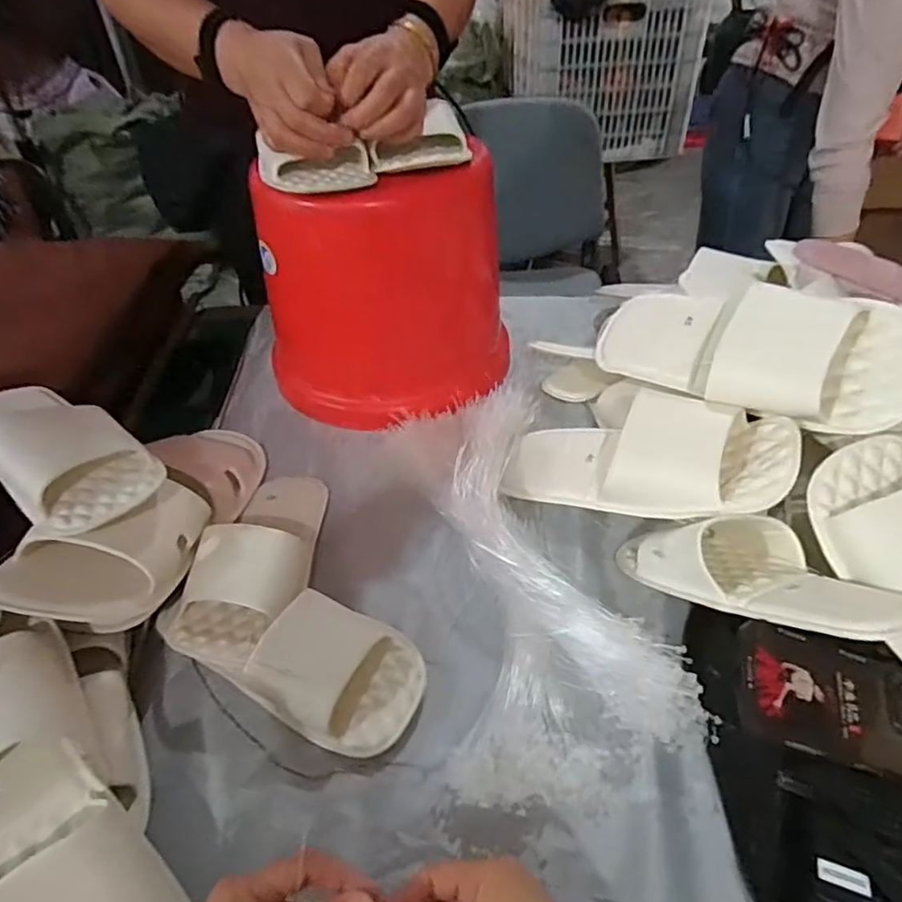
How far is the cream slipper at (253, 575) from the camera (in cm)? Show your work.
Edge pixels: (303, 477), (205, 665)
True size parallel to the image plane: about 18.2 cm
Apparent size = sqrt((303 - 205)^2 + (665 - 477)^2) = 212 px
Focal length: about 640 px
Depth = focal length * true size / apparent size = 640 * 18.2 / 212 = 54.9 cm
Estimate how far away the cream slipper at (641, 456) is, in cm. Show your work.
Edge pixels: (525, 435), (798, 477)
True size parallel to the image plane: about 23.9 cm
Apparent size = sqrt((798 - 525)^2 + (477 - 435)^2) = 276 px
Depth = focal length * true size / apparent size = 640 * 23.9 / 276 = 55.4 cm
